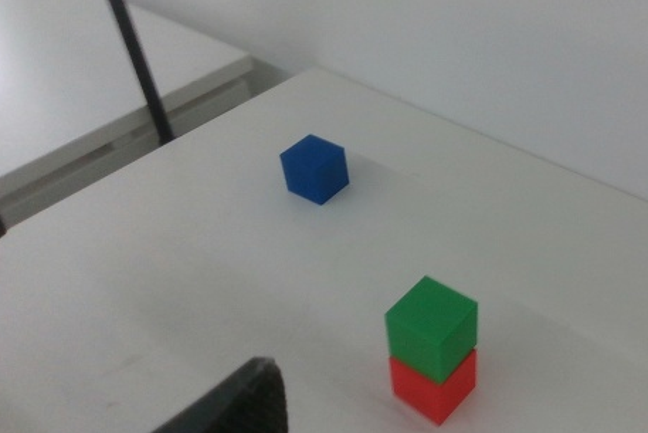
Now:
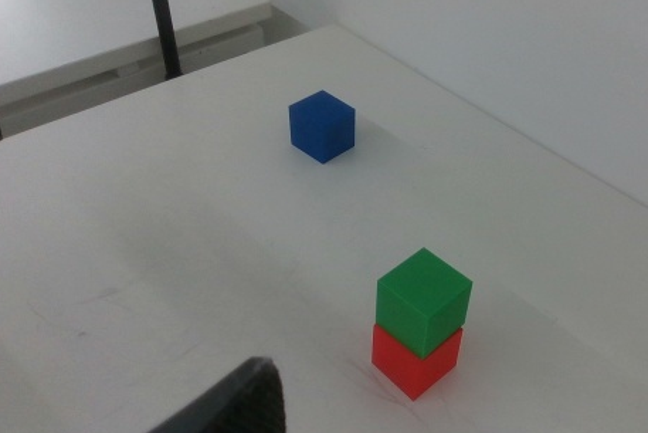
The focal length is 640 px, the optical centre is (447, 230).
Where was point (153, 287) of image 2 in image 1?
[172, 351]
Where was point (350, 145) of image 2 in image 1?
[345, 183]
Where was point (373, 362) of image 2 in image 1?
[394, 394]
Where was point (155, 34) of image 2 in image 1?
[143, 104]
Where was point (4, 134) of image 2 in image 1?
[8, 224]
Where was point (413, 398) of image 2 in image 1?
[438, 423]
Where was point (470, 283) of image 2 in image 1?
[475, 304]
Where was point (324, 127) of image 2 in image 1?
[316, 169]
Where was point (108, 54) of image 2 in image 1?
[101, 130]
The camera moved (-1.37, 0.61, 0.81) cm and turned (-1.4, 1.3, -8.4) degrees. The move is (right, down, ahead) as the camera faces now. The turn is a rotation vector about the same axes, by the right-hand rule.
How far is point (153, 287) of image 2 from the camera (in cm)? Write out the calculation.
In image 1: (172, 351)
Lens distortion: small
Without the rotation = (172, 351) rotated by (1.4, -1.3, 8.4) degrees = (142, 293)
Shift in x = 142 − 153 = -11 px
Pixels from centre = 142 − 447 = -305 px
Depth = (focal length × move right − pixels from centre × move ahead) ÷ shift = (640 × (-1.37) − (-305) × 0.81) ÷ (-11) = (-876.8 − (-247.05)) ÷ (-11) = -629.75 ÷ (-11) = 57.2 cm
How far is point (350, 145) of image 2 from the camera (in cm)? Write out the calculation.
In image 1: (345, 183)
Lens distortion: small
Without the rotation = (345, 183) rotated by (1.4, -1.3, 8.4) degrees = (339, 152)
Shift in x = 339 − 350 = -11 px
Pixels from centre = 339 − 447 = -108 px
Depth = (focal length × move right − pixels from centre × move ahead) ÷ shift = (640 × (-1.37) − (-108) × 0.81) ÷ (-11) = (-876.8 − (-87.48)) ÷ (-11) = -789.32 ÷ (-11) = 71.8 cm
